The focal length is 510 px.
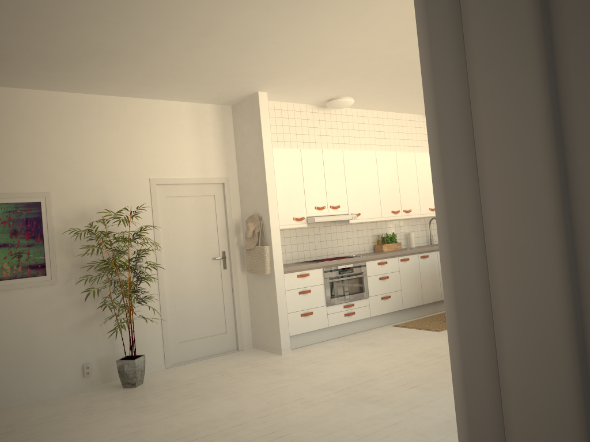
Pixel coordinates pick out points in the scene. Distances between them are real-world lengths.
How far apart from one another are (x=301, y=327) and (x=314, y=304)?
1.05 feet

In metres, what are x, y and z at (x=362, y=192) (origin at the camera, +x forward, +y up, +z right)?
(6.81, 0.33, 0.89)

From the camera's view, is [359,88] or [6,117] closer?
[6,117]

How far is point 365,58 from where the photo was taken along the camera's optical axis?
4.86 meters

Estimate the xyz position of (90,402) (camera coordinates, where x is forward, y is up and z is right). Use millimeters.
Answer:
(4444, -1614, -1777)

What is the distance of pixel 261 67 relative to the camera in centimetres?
483

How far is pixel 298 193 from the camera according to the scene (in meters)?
6.19

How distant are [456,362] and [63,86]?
5.07m

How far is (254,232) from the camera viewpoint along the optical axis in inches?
226

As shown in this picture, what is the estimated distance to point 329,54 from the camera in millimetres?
4670

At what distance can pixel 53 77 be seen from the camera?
181 inches

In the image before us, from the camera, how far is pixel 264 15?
370 centimetres

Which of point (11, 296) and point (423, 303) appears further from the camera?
point (423, 303)

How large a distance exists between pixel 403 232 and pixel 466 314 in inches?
286

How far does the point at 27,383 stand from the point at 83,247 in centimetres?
133

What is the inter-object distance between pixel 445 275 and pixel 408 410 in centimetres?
328

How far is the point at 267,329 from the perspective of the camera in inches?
226

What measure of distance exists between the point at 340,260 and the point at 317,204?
2.49ft

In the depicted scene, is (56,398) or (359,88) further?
(359,88)

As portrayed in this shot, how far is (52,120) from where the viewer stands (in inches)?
195

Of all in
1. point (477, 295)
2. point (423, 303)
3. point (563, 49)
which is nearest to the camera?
point (563, 49)

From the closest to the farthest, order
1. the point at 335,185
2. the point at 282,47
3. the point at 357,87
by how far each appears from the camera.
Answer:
the point at 282,47, the point at 357,87, the point at 335,185

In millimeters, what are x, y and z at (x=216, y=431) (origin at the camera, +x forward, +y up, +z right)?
(3503, -1469, -535)
